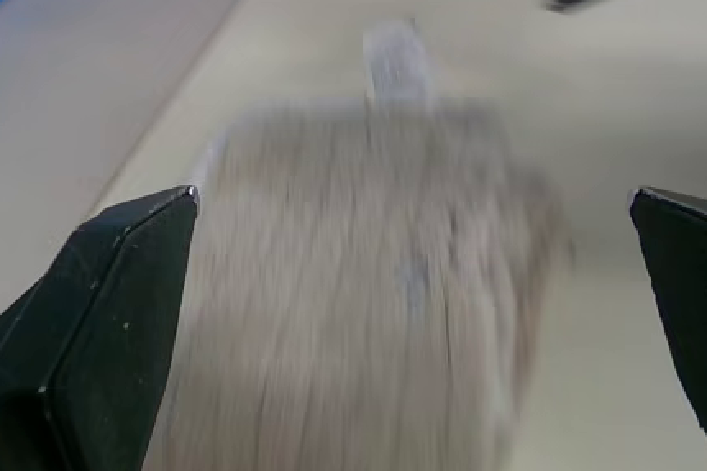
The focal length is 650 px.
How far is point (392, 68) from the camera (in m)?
0.322
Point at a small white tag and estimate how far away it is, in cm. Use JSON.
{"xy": [396, 63], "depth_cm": 32.5}
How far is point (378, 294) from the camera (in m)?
0.226
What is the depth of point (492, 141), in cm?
27.7
